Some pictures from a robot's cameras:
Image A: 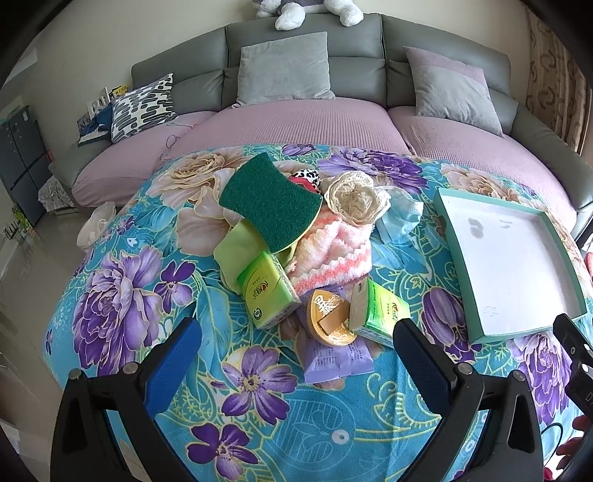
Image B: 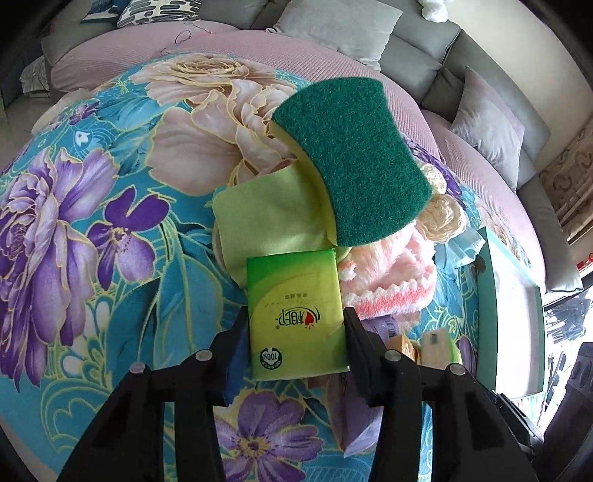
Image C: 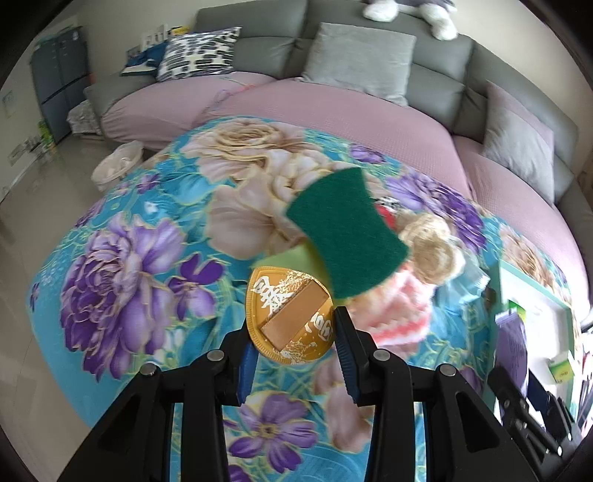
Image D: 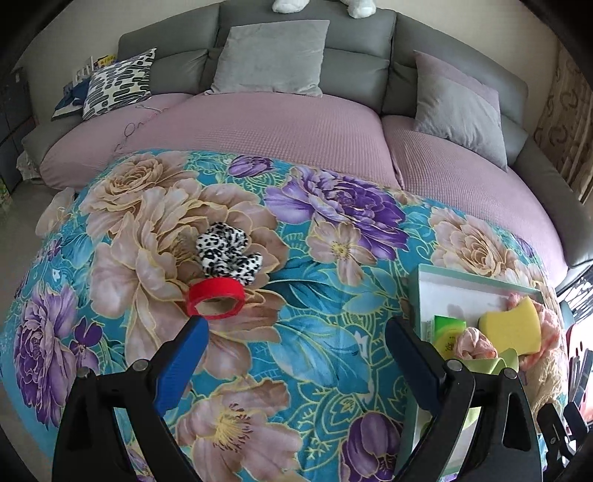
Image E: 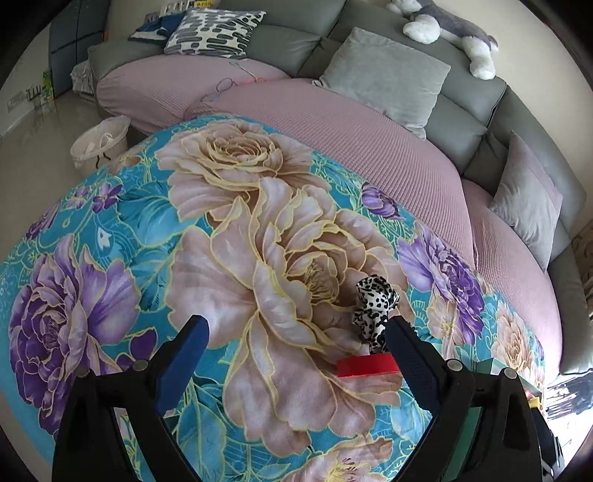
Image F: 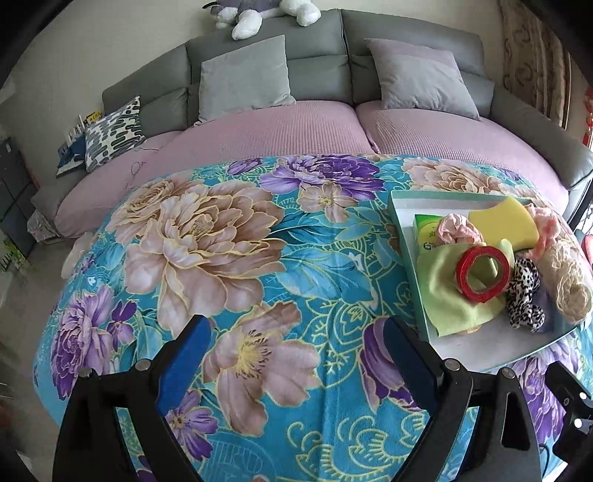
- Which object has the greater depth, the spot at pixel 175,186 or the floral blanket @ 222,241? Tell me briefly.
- The spot at pixel 175,186.
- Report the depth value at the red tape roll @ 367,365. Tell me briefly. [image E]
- About 149 millimetres.
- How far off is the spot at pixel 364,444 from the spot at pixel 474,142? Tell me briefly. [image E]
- They're about 976 millimetres apart.
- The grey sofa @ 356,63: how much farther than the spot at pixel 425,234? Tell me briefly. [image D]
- Depth difference is 311 millimetres.
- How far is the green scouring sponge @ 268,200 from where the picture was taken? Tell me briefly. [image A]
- Somewhere near 220 millimetres.
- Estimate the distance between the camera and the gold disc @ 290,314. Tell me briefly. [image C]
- 99 millimetres or so.
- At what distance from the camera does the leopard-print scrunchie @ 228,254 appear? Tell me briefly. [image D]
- 215 millimetres.
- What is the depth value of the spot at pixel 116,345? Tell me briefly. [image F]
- 203 millimetres, roughly.
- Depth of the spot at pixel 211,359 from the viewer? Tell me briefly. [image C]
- Roughly 73 millimetres.
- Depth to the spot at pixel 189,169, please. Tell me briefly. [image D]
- The camera is 326 millimetres from the spot at pixel 189,169.
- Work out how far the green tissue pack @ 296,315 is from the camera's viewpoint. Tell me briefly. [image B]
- Estimated at 103 millimetres.
